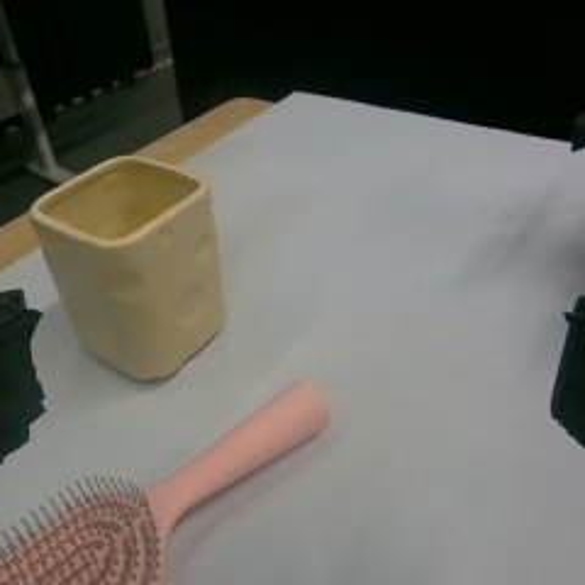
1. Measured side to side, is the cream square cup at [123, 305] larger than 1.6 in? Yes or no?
yes
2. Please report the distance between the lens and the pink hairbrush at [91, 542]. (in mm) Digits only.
238
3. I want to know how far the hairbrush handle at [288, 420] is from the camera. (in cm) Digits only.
27.8
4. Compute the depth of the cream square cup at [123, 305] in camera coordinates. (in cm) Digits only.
28.7
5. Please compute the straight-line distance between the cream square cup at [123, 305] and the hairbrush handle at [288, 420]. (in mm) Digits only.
108
